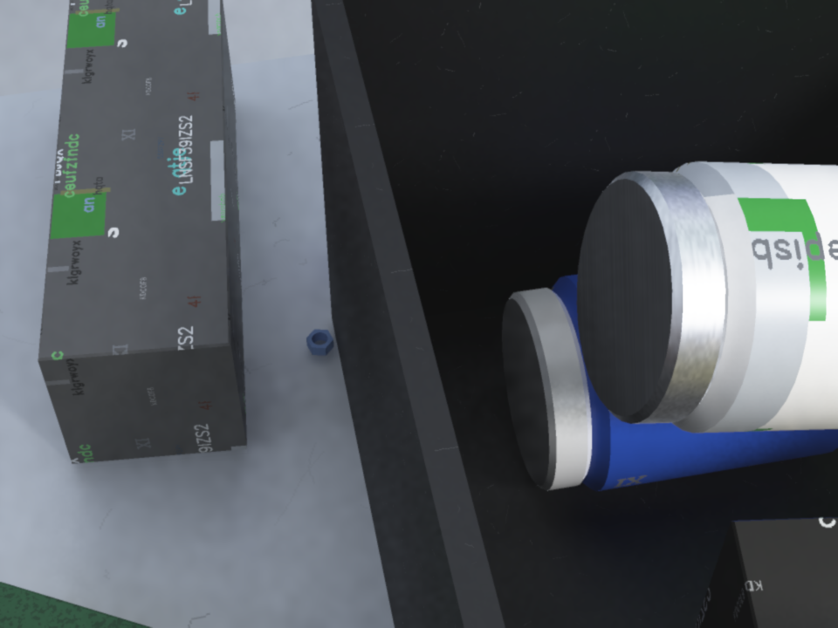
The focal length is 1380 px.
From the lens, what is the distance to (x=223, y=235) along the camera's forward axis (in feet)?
1.685

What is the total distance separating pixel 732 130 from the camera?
1.710ft

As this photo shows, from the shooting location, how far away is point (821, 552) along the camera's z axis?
0.417 m

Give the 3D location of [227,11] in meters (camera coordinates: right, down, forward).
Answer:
(-0.280, -0.442, 2.018)

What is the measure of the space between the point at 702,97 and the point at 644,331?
0.181 m

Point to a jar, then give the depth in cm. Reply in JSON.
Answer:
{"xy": [714, 297], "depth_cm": 33.7}

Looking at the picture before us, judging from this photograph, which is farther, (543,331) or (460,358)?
(460,358)

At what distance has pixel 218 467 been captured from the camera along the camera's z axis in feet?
1.722

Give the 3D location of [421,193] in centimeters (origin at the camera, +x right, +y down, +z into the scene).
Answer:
(0.1, -4.5, 51.4)

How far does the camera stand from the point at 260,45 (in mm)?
1968

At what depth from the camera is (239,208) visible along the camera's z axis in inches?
24.14

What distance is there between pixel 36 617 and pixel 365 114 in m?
0.198

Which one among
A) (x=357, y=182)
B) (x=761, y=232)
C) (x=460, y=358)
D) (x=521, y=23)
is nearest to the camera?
(x=761, y=232)

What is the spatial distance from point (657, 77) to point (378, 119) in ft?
0.333

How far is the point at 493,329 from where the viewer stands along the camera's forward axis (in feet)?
1.855

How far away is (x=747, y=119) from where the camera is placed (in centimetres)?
51.8

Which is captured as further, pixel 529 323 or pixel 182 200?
pixel 182 200

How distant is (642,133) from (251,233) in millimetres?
183
